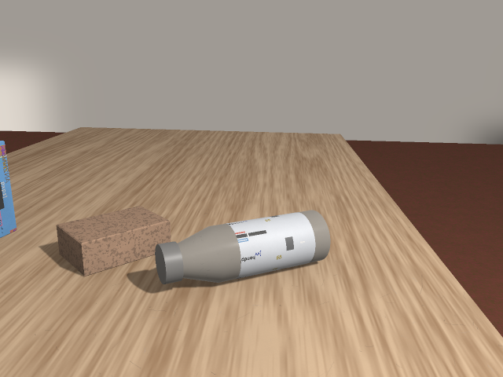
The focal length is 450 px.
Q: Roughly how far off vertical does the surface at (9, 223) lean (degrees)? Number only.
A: 0
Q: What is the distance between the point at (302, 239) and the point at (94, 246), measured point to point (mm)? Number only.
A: 166
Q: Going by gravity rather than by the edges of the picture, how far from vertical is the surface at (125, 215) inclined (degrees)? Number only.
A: 90
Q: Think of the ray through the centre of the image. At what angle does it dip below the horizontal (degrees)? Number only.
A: 16
